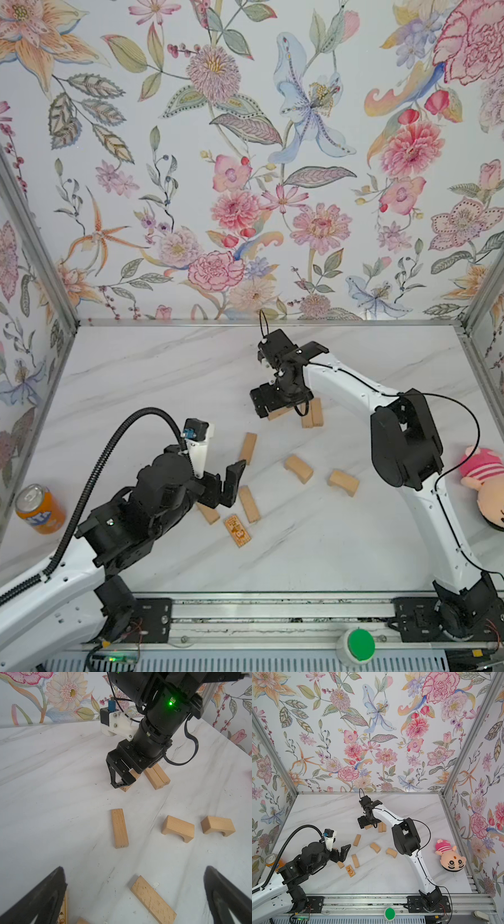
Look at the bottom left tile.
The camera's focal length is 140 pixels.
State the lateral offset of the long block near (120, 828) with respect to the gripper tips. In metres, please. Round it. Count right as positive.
-0.03
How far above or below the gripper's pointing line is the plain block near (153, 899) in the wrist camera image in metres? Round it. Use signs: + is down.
+0.15
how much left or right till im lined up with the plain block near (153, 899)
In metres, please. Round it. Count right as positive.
+0.03
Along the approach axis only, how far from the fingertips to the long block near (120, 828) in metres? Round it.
0.17
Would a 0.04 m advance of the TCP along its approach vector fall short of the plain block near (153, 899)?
Yep
